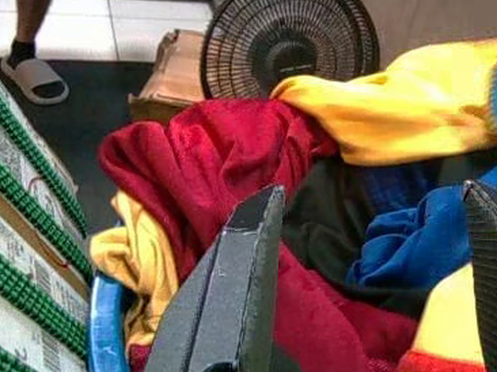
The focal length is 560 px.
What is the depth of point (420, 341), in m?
0.195
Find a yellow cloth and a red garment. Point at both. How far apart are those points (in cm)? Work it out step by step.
Yellow cloth: pixel (132, 251), depth: about 26.0 cm
Red garment: pixel (223, 150), depth: about 33.1 cm
Gap in the image plane: about 5.6 cm
Depth gap = 33.1 - 26.0 = 7.1 cm
Total distance = sqrt(gap in the image plane^2 + depth gap^2) = sqrt(5.6^2 + 7.1^2) = 9.0 cm
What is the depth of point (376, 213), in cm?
33.1
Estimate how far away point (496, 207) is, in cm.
10.0
